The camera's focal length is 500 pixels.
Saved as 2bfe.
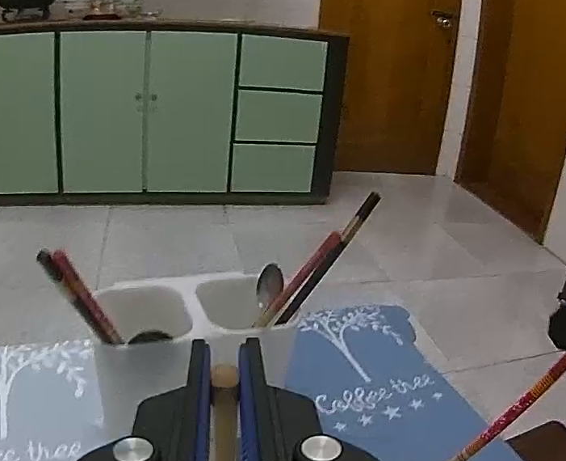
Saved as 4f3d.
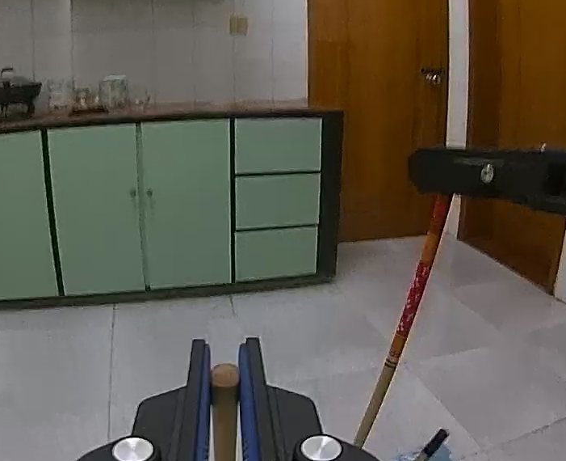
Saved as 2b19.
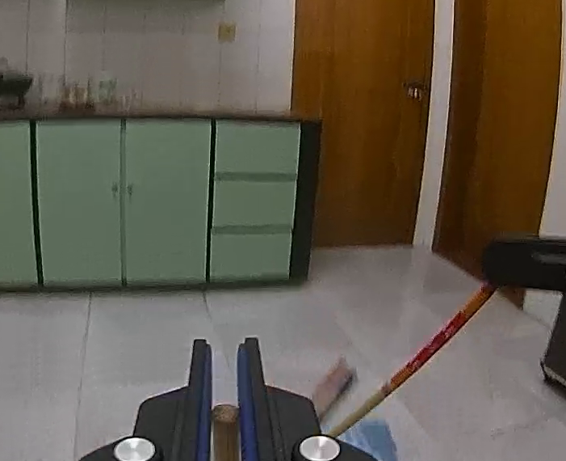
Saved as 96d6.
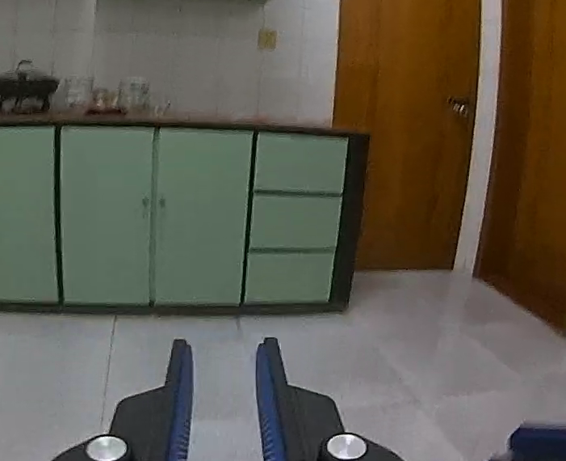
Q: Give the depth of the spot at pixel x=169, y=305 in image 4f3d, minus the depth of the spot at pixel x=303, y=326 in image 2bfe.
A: 1.47 metres
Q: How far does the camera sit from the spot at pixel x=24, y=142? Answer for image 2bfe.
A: about 1.84 metres
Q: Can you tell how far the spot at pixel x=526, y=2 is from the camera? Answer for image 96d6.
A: about 2.39 metres
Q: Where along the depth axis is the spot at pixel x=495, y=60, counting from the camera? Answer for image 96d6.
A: about 2.52 metres
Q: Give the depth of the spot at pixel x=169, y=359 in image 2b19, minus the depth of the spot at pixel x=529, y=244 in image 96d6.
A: -0.89 metres
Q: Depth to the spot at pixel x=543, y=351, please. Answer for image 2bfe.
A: about 1.42 metres
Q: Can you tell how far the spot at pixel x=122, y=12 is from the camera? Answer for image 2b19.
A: about 2.20 metres
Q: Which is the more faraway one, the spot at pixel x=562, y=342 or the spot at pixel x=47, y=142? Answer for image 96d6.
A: the spot at pixel x=562, y=342
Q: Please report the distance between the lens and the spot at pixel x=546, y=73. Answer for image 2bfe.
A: about 2.26 metres
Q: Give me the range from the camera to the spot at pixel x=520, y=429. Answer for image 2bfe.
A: about 1.09 metres
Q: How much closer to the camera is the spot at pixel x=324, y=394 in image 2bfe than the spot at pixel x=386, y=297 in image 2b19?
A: 1.83 metres
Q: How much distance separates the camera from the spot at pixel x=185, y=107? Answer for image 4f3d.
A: about 1.97 metres
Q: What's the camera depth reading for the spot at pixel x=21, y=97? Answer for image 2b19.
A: about 1.93 metres
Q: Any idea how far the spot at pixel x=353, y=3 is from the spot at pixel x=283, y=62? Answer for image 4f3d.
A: about 0.53 metres
